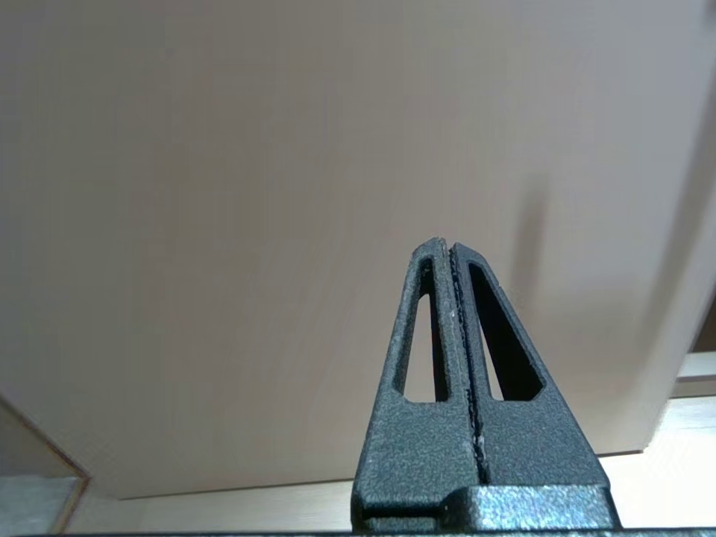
(1) Between the spot at (635, 380) and the plain cream door panel at (224, 186), what's closest to the camera?
Solution: The plain cream door panel at (224, 186)
(2) Between the spot at (66, 167) and the spot at (608, 338), what's closest to the camera?
Solution: The spot at (66, 167)
(3) Between the spot at (177, 33) and the spot at (171, 180), what's closest to the camera?
Solution: The spot at (177, 33)
